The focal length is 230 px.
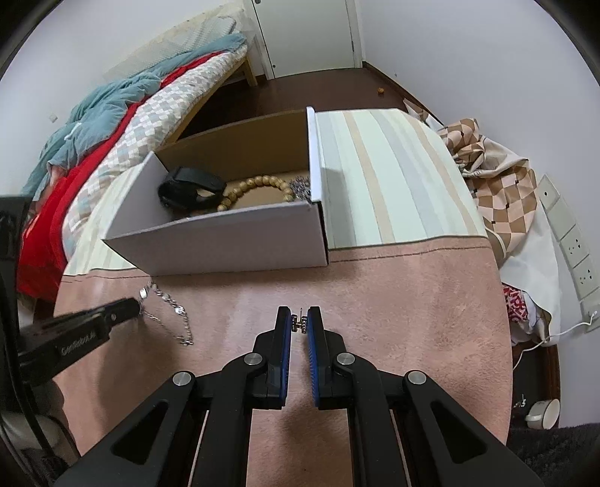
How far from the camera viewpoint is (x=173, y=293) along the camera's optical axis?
0.183 meters

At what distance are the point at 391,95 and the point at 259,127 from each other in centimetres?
153.8

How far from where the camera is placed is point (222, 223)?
12.6cm

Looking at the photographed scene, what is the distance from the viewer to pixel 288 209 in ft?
0.382

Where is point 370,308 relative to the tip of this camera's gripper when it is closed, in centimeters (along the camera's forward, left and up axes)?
(1.9, -4.7, 0.0)

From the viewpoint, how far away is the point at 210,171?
8.93 inches

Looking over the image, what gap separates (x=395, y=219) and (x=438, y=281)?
0.063 metres

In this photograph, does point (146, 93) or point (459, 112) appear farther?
point (459, 112)

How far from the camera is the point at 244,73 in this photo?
1.559 m

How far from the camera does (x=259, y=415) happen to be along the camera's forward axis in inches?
4.85

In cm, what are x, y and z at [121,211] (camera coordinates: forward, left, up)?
(15.9, 15.7, 3.9)

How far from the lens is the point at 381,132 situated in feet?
0.797

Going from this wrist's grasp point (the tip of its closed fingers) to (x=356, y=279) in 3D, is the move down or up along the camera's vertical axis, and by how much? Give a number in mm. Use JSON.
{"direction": "up", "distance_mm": 19}

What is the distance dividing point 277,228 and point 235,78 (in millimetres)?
2331

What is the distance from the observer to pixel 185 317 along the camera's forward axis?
16.9cm

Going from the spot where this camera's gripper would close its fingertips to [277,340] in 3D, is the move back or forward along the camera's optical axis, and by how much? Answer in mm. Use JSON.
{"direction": "back", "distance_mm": 43}

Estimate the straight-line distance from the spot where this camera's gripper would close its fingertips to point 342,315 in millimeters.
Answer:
35

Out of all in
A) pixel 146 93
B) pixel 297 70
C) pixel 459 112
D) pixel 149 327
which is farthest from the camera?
pixel 297 70

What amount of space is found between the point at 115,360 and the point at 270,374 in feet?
0.659

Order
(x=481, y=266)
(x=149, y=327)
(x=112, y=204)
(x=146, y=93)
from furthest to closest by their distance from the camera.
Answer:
1. (x=146, y=93)
2. (x=112, y=204)
3. (x=149, y=327)
4. (x=481, y=266)

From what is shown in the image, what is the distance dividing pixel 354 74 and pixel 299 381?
7.142ft

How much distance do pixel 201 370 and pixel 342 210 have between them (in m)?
0.172

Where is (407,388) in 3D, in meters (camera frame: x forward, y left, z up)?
(0.059, -0.034, -0.042)

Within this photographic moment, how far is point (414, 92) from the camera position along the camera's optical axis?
3.204 ft

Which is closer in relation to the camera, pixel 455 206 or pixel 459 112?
pixel 455 206

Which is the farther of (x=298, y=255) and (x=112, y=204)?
(x=112, y=204)

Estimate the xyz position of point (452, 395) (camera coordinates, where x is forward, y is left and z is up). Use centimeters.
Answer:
(10.5, -10.0, -9.1)
